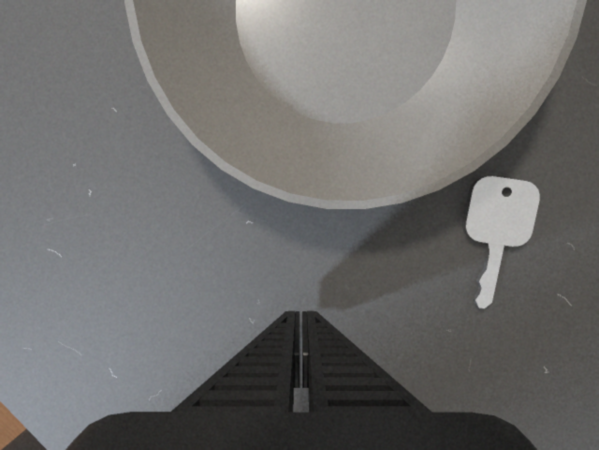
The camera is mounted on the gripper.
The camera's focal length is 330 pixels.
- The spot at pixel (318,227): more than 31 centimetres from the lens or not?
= No.
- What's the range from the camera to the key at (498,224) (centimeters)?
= 13.5
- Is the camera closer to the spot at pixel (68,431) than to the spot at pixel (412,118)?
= No.
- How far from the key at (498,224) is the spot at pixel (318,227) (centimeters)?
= 7.3
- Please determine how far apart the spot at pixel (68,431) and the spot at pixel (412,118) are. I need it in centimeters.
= 20.8
